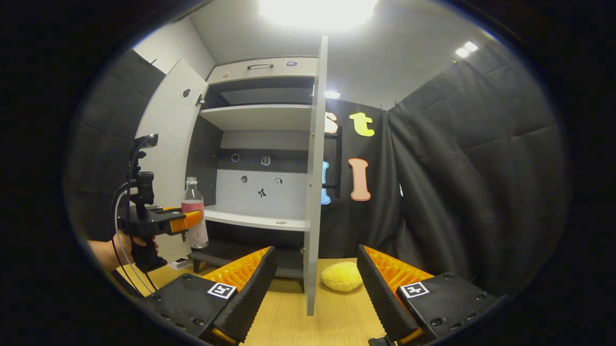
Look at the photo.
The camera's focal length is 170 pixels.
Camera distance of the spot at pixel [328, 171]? Roughly 99.5 centimeters from the viewpoint.
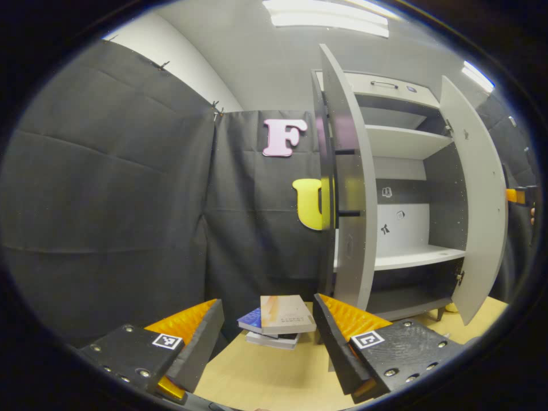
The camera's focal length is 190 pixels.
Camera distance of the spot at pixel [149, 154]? Roughly 66.8 centimeters from the viewpoint.
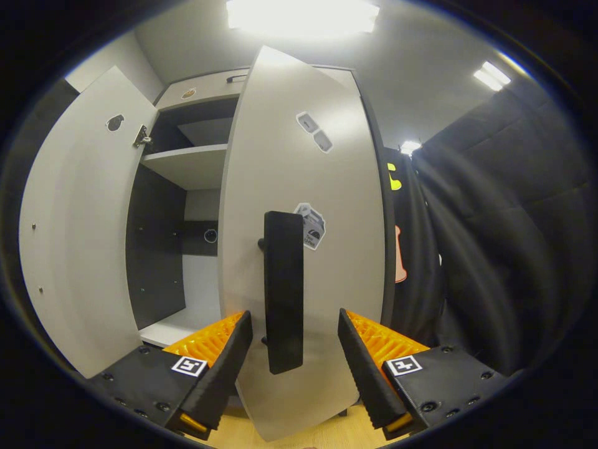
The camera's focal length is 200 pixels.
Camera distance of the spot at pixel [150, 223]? Roughly 36.0 centimeters from the viewpoint.
